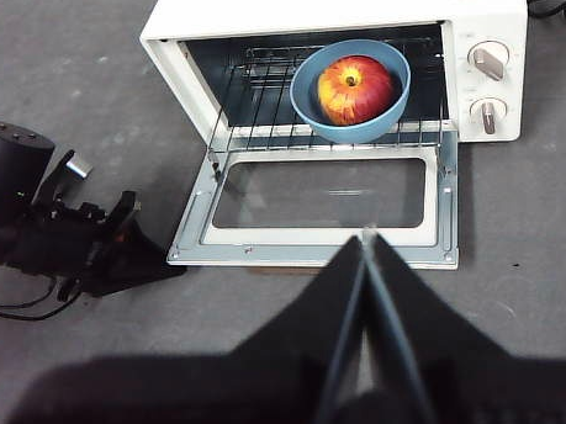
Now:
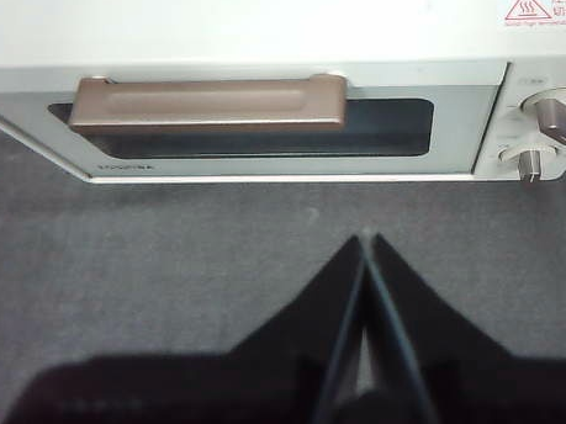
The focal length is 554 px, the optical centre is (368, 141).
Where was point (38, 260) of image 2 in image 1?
[172, 201]
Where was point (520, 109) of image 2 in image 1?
[468, 60]
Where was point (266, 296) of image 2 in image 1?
[318, 220]
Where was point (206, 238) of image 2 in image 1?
[281, 187]
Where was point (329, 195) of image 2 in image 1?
[364, 161]
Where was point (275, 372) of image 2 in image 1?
on the gripper
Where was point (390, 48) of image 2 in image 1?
[384, 15]
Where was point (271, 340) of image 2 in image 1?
on the gripper
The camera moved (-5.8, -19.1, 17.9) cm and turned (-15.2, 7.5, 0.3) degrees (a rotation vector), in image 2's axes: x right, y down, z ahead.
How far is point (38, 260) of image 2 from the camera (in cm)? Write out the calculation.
In image 1: (172, 201)
Lens distortion: small
With the camera's turn undone = (172, 201) rotated by (15.2, -7.5, -0.3) degrees = (84, 53)
Shift in y = 53 − 260 = -207 px
Pixels from centre = 53 − 141 = -88 px
Depth = (focal length × move down − pixels from centre × move ahead) / shift = (554 × (-19.1) − (-88) × 17.9) / (-207) = (-10581.4 − (-1575.2)) / (-207) = -9006.2 / (-207) = 43.5 cm
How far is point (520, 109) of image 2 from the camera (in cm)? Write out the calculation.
In image 1: (468, 60)
Lens distortion: small
With the camera's turn undone = (468, 60) rotated by (15.2, -7.5, -0.3) degrees = (398, -98)
Shift in y = -98 − 109 = -207 px
Pixels from centre = -98 − 141 = -239 px
Depth = (focal length × move down − pixels from centre × move ahead) / shift = (554 × (-19.1) − (-239) × 17.9) / (-207) = (-10581.4 − (-4278.1)) / (-207) = -6303.3 / (-207) = 30.5 cm
